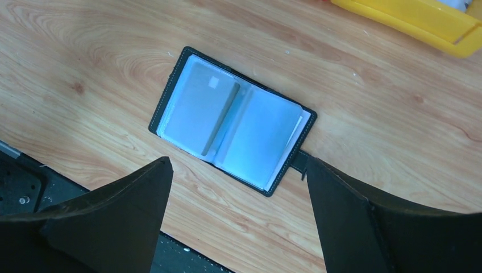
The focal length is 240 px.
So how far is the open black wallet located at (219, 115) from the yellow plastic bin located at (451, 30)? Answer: Approximately 20.5 cm.
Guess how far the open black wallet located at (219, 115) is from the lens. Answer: Approximately 25.6 cm.
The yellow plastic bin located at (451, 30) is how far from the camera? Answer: Approximately 18.6 cm.
